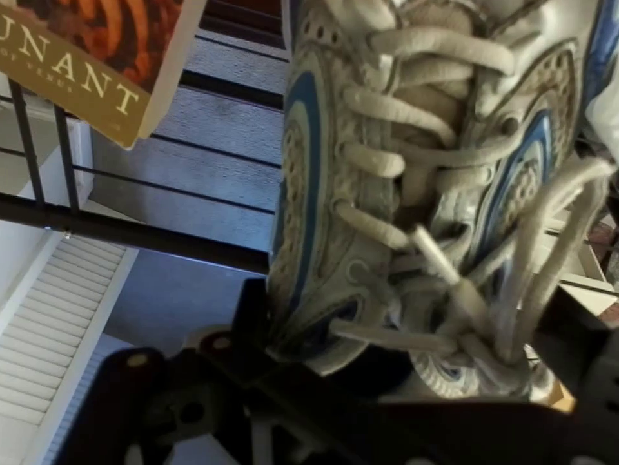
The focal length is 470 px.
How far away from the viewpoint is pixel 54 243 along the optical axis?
4.590ft

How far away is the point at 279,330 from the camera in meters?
0.144

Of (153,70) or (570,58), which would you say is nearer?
(570,58)

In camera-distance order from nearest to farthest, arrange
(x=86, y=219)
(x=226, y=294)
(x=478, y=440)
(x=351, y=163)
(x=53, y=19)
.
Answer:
1. (x=478, y=440)
2. (x=351, y=163)
3. (x=53, y=19)
4. (x=86, y=219)
5. (x=226, y=294)

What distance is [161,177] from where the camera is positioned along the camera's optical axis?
5.352ft

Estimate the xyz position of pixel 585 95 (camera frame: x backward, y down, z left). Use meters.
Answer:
(-0.140, -0.040, -0.081)

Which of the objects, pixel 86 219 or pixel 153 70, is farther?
pixel 86 219

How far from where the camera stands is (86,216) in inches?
9.92

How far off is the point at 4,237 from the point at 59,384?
402 mm

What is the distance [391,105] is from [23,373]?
1346 millimetres

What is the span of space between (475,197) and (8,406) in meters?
1.319

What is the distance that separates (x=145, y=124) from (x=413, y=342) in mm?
115

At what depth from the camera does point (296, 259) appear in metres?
0.140

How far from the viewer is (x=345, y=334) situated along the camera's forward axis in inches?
5.18

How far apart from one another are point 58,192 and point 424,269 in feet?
4.671

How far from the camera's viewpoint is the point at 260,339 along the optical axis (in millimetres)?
129

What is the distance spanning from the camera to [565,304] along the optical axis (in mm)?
135

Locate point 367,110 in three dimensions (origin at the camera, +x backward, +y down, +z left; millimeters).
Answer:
(-121, -31, -15)

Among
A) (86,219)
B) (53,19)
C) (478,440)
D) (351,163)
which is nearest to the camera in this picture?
(478,440)

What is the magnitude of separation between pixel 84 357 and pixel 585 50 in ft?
4.661

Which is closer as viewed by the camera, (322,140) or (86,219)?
(322,140)

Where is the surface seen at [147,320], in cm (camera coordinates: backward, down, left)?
(-216.4, 40.1, 74.3)

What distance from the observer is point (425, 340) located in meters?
0.128
